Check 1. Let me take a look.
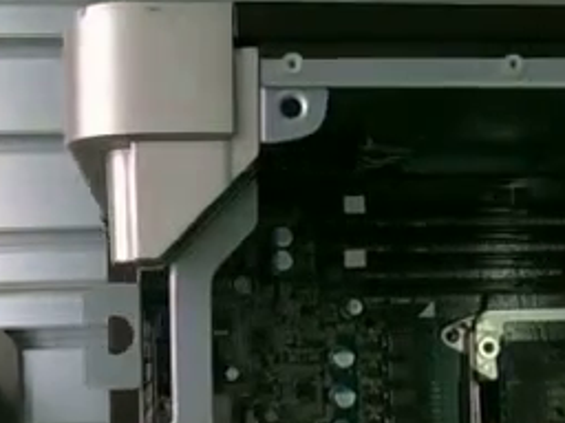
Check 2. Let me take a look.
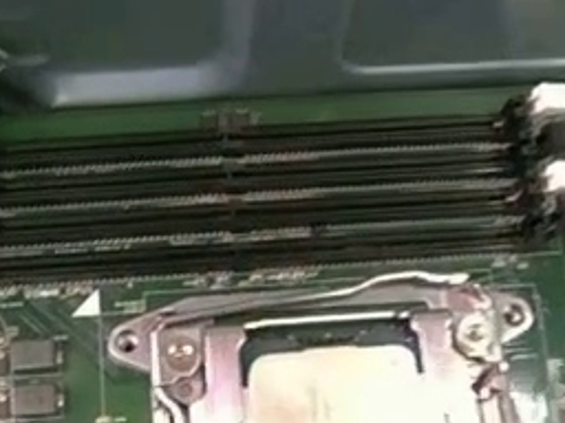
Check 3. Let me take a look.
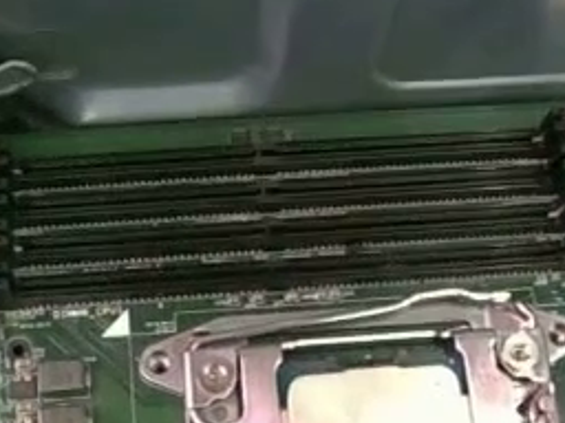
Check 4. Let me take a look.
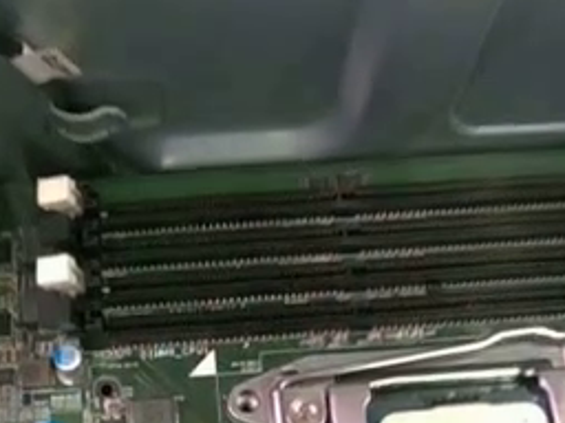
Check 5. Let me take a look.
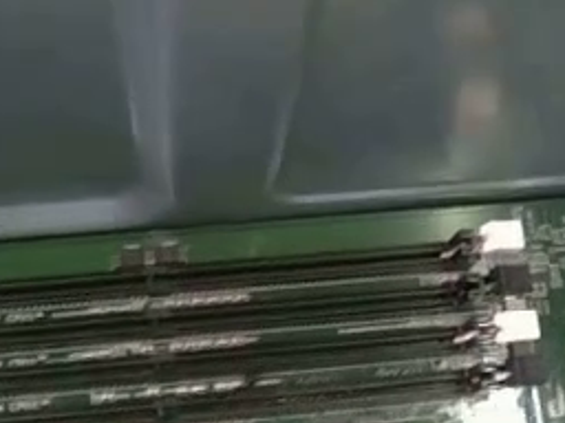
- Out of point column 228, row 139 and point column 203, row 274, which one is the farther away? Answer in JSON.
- {"value": "point column 203, row 274"}
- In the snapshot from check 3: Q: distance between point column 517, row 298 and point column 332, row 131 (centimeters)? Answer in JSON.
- {"value_cm": 6.3}
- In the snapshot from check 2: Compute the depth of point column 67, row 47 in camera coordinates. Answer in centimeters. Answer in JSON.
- {"value_cm": 21.5}
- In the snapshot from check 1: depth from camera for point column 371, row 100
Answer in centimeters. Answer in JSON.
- {"value_cm": 20.9}
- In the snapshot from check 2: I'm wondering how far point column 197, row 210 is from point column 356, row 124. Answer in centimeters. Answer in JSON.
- {"value_cm": 4.8}
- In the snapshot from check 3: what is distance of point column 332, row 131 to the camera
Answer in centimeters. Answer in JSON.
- {"value_cm": 23.1}
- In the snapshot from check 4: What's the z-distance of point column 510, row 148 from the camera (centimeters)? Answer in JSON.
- {"value_cm": 24.2}
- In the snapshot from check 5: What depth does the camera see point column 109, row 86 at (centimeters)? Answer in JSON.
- {"value_cm": 14.8}
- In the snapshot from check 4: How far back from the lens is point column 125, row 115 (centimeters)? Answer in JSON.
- {"value_cm": 21.4}
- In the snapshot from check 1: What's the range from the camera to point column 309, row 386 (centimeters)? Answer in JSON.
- {"value_cm": 33.9}
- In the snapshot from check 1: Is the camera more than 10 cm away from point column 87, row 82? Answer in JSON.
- {"value": true}
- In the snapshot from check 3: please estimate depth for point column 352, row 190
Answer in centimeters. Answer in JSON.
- {"value_cm": 22.1}
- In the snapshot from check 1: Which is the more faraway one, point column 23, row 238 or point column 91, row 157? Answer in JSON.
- {"value": "point column 23, row 238"}
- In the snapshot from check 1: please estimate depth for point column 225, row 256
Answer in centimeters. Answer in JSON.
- {"value_cm": 20.5}
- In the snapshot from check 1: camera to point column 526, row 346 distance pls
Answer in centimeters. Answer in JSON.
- {"value_cm": 35.0}
